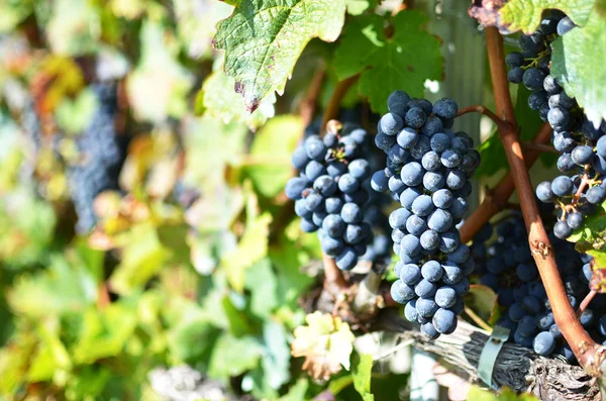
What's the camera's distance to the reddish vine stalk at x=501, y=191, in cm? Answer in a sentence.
Seen from the camera, the reddish vine stalk at x=501, y=191 lies at a depth of 60.0 centimeters.
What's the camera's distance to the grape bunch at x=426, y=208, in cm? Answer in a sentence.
Seen from the camera, the grape bunch at x=426, y=208 lies at a depth of 54.1 centimeters.
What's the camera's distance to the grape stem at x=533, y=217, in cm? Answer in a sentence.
Seen from the camera, the grape stem at x=533, y=217 lies at a depth of 55.3 centimeters.
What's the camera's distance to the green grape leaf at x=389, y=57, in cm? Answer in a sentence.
Seen from the camera, the green grape leaf at x=389, y=57 lies at a depth of 63.8 centimeters.
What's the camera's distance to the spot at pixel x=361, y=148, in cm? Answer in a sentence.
Seen from the camera, the spot at pixel x=361, y=148 lies at a depth of 64.1 centimeters.
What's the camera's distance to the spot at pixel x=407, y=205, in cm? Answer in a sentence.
Seen from the camera, the spot at pixel x=407, y=205 lies at a depth of 55.1 centimeters.
